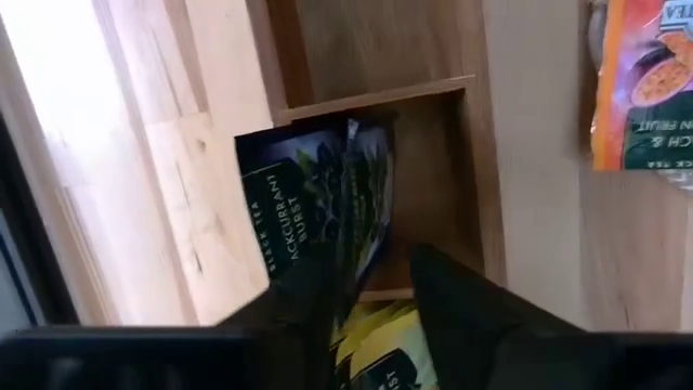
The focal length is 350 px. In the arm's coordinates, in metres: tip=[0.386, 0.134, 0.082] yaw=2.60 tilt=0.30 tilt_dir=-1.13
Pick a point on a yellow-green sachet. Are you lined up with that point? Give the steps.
Yellow-green sachet: pixel (373, 352)
Going straight down, the gripper lands at: (404, 211)
Gap right in the image ≈ -0.004 m
Gap up in the image ≈ -0.040 m
Image right, in the arm's axes = (cos(yaw), sin(yaw)) = (cos(2.60), sin(2.60)) = (-0.857, 0.516)
Image up, in the arm's axes = (-sin(yaw), cos(yaw)) = (-0.516, -0.857)
Move = gap right × image right + gap up × image up = -0.004 × (-0.857, 0.516) + (-0.040) × (-0.516, -0.857) = (0.024, 0.032) m
New position = tip + move = (0.386, 0.134) + (0.024, 0.032) = (0.410, 0.166) m
Length of the move = √(0.024² + 0.032²) = 0.040 m
Lined up (within 0.02 m)? 0.040 ≥ 0.02, so no
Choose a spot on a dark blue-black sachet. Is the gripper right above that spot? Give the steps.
Dark blue-black sachet: pixel (314, 206)
Going straight down, the gripper lands at: (404, 211)
Gap right in the image ≈ -0.023 m
Gap up in the image ≈ 0.015 m
Image right, in the arm's axes = (cos(yaw), sin(yaw)) = (cos(2.60), sin(2.60)) = (-0.857, 0.516)
Image up, in the arm's axes = (-sin(yaw), cos(yaw)) = (-0.516, -0.857)
Move = gap right × image right + gap up × image up = -0.023 × (-0.857, 0.516) + 0.015 × (-0.516, -0.857) = (0.012, -0.025) m
New position = tip + move = (0.386, 0.134) + (0.012, -0.025) = (0.398, 0.109) m
Length of the move = √(0.012² + (-0.025)²) = 0.028 m
Lined up (within 0.02 m)? 0.028 ≥ 0.02, so no
